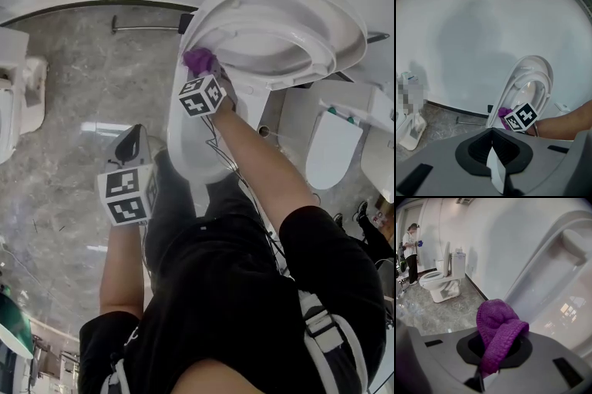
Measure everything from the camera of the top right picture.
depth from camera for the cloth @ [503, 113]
32.8 cm
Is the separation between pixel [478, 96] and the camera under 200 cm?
Yes
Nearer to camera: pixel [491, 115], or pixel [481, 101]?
Pixel [491, 115]
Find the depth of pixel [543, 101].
44.5 cm
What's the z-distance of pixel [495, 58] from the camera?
56.2 cm
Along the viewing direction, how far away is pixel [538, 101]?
47.0 cm
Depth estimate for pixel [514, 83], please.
32.2 cm
